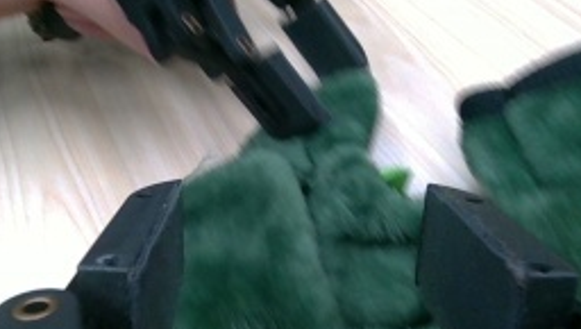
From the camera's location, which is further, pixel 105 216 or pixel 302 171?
pixel 105 216

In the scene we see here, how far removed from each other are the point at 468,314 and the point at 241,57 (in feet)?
0.387

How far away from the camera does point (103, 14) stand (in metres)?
0.194

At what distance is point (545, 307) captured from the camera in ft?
0.237

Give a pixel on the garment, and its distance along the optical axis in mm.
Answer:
(307,284), 147 mm

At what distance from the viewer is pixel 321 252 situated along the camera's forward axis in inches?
6.44

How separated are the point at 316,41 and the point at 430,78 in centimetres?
6.3

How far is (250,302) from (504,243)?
3.35 inches

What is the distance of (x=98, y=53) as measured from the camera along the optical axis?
278 millimetres

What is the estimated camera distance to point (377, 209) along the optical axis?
0.547 feet

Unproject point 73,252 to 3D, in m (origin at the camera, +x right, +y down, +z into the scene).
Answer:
(-0.090, 0.037, 0.198)

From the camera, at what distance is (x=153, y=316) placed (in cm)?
7.6

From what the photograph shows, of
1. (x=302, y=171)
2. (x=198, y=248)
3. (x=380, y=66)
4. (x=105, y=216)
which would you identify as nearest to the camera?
(x=198, y=248)

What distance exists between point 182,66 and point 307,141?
11.0 cm

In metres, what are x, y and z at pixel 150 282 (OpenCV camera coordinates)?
(-0.022, 0.018, 0.074)

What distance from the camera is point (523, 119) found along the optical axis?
0.602 ft

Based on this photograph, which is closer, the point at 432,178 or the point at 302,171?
the point at 302,171

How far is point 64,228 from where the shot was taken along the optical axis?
0.674 ft
